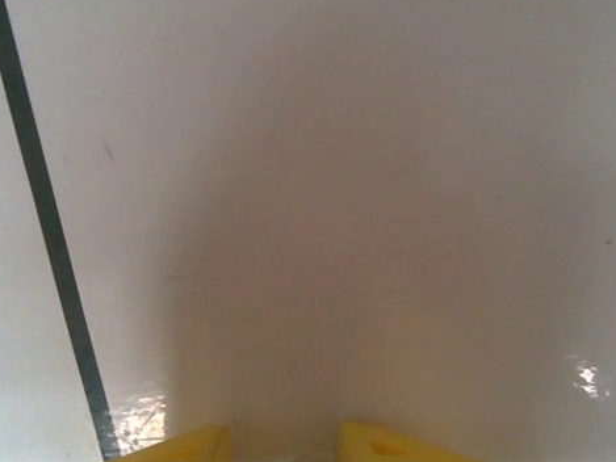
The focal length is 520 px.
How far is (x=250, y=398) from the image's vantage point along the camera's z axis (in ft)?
0.298

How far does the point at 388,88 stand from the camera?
79mm

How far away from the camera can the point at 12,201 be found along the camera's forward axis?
8.5 cm

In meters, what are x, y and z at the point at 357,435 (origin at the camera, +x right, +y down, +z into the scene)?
(0.008, 0.033, 0.082)

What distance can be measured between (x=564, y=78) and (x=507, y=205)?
0.76 inches

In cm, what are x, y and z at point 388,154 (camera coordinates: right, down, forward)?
(1.2, -1.2, 8.1)

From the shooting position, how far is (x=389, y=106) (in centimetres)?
7.9

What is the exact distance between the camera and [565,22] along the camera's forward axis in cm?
7.6

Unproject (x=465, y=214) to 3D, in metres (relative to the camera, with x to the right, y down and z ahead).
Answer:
(0.024, -0.002, 0.082)

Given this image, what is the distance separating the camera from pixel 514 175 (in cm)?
8.0

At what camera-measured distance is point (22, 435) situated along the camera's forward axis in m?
0.095

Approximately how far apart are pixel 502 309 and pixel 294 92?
47 mm

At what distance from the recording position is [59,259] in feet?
0.286

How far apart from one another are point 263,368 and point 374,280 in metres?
0.025

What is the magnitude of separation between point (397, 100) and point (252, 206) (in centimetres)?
2.7

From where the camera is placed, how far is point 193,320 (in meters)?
0.088
